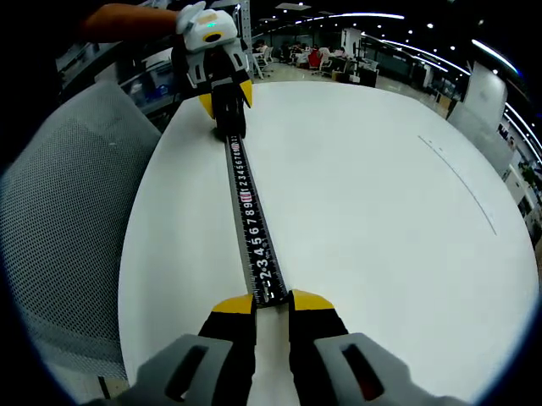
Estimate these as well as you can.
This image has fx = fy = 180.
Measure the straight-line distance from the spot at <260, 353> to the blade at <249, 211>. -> Approx. 12.2 cm
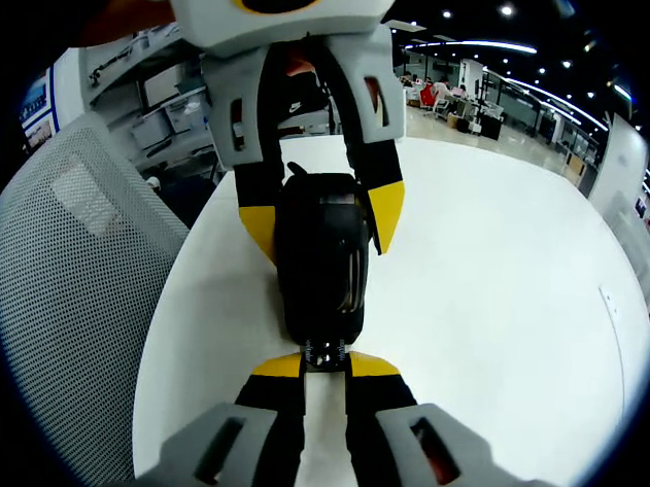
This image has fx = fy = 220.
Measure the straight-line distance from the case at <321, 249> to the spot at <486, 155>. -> Approx. 54.1 cm
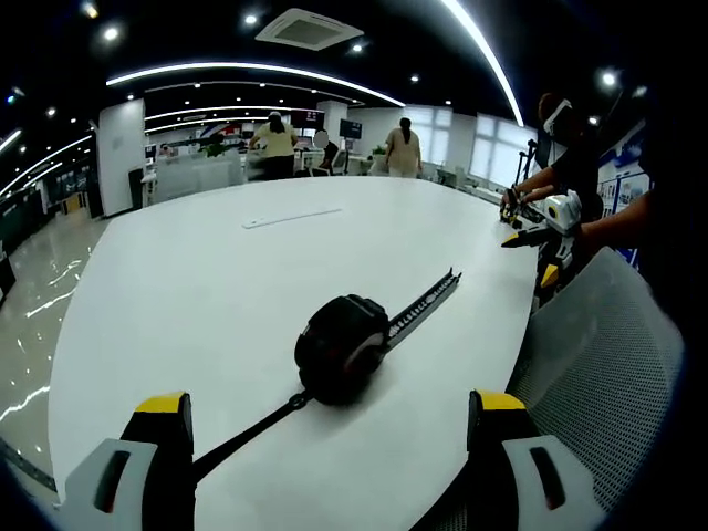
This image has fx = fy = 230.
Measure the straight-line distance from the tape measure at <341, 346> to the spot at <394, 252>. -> Approx. 33.3 cm
